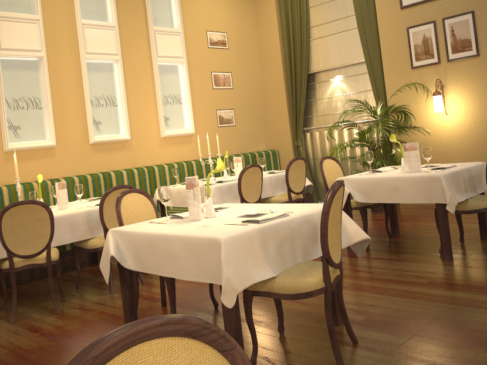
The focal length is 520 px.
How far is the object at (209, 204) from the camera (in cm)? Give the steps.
Edge pixels: (218, 157), (207, 218)
Physical size ≈ 39.5 cm
Size in pixels = √((218 − 207)² + (218 − 157)²) = 62 px
Distance from the camera = focal length × physical size ÷ size in pixels = 520 × 39.5 ÷ 62 = 331.3 cm
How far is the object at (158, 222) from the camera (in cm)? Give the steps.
Edge pixels: (149, 222), (167, 223)
Physical size ≈ 11.9 cm
Size in pixels = √((167 − 149)² + (223 − 222)²) = 18 px
Distance from the camera = focal length × physical size ÷ size in pixels = 520 × 11.9 ÷ 18 = 343.8 cm
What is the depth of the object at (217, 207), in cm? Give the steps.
Edge pixels: (206, 206), (229, 207)
Physical size ≈ 16.6 cm
Size in pixels = √((229 − 206)² + (207 − 206)²) = 23 px
Distance from the camera = focal length × physical size ÷ size in pixels = 520 × 16.6 ÷ 23 = 375.3 cm
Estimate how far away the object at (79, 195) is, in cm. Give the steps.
Edge pixels: (77, 184), (80, 207)
Physical size ≈ 23.3 cm
Size in pixels = √((80 − 77)² + (207 − 184)²) = 23 px
Distance from the camera = focal length × physical size ÷ size in pixels = 520 × 23.3 ÷ 23 = 526.8 cm
